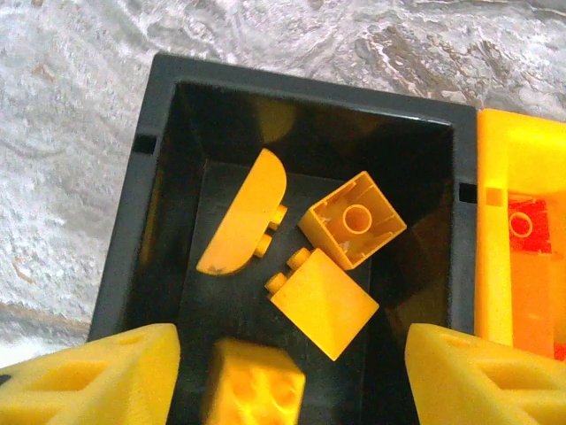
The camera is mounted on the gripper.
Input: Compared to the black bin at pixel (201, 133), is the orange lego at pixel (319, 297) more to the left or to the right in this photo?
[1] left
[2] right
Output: [2] right
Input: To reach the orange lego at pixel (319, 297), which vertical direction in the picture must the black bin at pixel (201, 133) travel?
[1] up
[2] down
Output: [2] down
